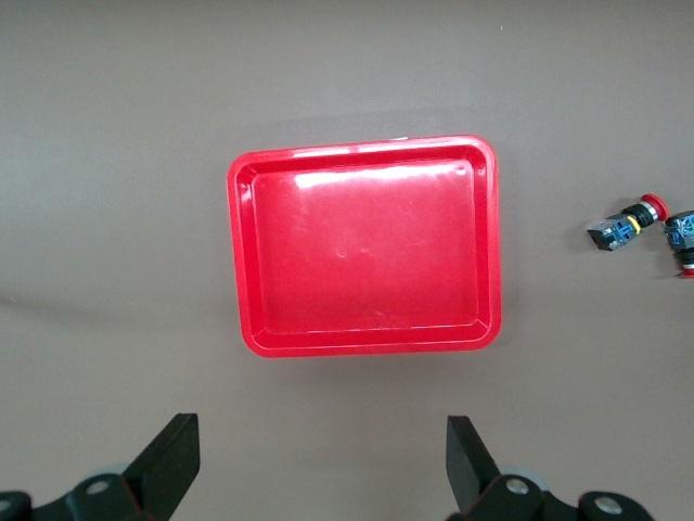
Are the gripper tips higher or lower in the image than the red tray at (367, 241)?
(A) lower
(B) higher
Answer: (A) lower
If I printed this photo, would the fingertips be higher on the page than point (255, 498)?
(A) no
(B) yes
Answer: (B) yes
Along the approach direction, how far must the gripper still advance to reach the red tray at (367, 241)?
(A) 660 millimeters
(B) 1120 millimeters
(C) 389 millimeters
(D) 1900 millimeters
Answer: (C) 389 millimeters
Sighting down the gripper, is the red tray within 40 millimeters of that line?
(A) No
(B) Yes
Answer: (A) No
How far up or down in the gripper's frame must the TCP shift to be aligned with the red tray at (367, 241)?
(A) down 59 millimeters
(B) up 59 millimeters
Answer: (B) up 59 millimeters
